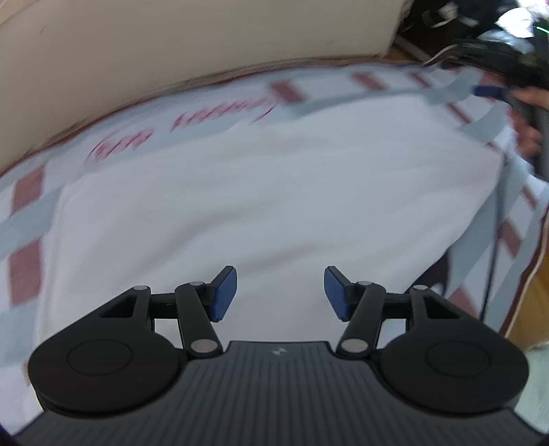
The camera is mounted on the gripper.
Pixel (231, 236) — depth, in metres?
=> 0.211
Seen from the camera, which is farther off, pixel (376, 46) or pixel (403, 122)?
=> pixel (376, 46)
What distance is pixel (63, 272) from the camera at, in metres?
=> 0.181
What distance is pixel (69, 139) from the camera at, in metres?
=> 0.265
